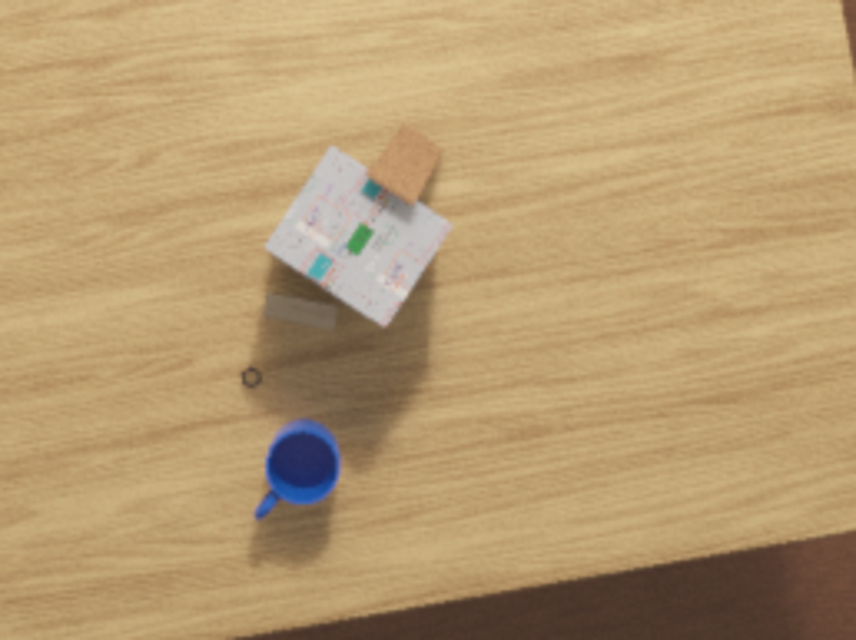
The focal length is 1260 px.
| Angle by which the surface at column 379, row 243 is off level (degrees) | 0 |
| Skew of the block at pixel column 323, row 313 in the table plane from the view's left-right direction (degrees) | 11 |
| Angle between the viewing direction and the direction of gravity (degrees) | 5 |
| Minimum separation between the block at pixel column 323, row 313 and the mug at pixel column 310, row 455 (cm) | 9.3 |
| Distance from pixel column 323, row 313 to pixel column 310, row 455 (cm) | 14.6 |
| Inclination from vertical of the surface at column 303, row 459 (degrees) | 90 |
